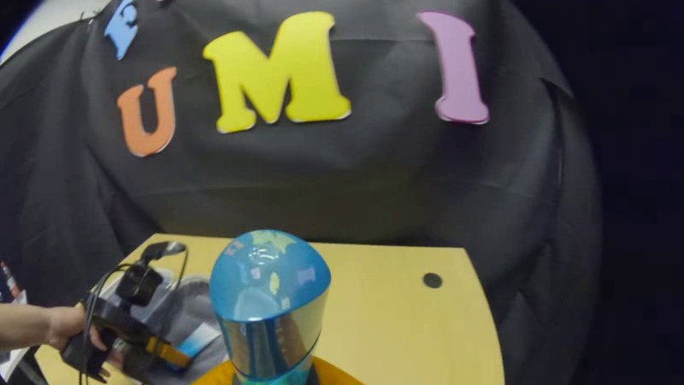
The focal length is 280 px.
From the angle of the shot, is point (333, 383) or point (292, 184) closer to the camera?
point (333, 383)

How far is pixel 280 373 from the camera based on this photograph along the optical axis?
0.077m

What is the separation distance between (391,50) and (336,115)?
0.241 metres

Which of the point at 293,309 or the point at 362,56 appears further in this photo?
the point at 362,56

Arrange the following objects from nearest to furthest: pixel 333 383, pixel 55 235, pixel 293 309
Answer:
pixel 293 309 → pixel 333 383 → pixel 55 235

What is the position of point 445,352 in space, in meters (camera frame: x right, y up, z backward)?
(0.211, -0.303, -0.379)

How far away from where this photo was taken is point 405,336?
0.423 metres

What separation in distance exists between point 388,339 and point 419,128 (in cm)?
50.4

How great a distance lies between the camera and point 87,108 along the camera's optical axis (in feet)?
2.244

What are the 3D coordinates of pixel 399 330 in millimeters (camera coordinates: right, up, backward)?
(125, -283, -439)

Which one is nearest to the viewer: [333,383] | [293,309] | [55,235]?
[293,309]

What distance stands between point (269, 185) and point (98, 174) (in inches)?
30.65

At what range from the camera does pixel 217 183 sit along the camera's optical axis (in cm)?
74.3

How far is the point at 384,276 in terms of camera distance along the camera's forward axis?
0.607 meters

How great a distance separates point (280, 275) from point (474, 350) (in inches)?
19.69

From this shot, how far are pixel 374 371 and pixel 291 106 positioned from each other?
2.183ft

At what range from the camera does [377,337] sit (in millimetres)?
425

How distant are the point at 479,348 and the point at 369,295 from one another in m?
0.278

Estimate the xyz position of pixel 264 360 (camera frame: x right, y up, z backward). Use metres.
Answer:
(-0.023, -0.063, -0.071)

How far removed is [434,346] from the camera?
39.5cm

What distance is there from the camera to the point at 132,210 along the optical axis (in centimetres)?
84.8

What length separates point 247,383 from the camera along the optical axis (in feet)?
0.264

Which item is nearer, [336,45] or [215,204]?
[336,45]
